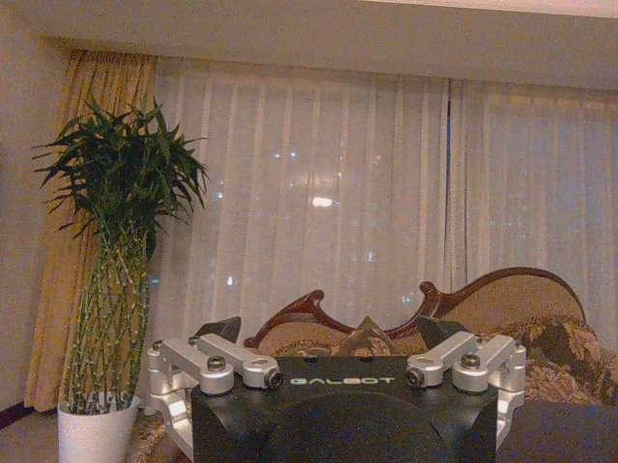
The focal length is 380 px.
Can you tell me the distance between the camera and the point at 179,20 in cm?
207.5

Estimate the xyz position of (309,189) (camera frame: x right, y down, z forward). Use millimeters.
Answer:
(-6, -324, 2622)

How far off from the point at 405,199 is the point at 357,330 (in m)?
1.237

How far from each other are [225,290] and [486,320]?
158.8 centimetres

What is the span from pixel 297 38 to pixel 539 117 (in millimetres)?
1842

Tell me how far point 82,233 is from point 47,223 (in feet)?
0.814

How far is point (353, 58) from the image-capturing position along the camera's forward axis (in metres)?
2.349

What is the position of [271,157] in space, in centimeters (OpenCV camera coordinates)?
(-26.6, -54.6, 263.7)

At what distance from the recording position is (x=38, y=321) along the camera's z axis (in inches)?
91.58

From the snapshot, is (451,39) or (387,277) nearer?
(451,39)

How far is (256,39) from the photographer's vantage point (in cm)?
221.0

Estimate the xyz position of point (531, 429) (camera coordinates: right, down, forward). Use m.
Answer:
(0.317, 0.277, 0.542)

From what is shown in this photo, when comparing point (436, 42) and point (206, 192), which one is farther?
point (206, 192)

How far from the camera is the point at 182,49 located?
2411 millimetres

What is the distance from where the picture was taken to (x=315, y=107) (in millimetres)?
2677

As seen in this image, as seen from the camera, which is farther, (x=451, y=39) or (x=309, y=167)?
(x=309, y=167)

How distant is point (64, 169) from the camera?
69.36 inches

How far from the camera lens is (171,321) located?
2.520m

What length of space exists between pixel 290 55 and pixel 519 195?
1832 mm

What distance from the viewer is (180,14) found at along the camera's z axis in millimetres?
2023

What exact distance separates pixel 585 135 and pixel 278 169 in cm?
222.6
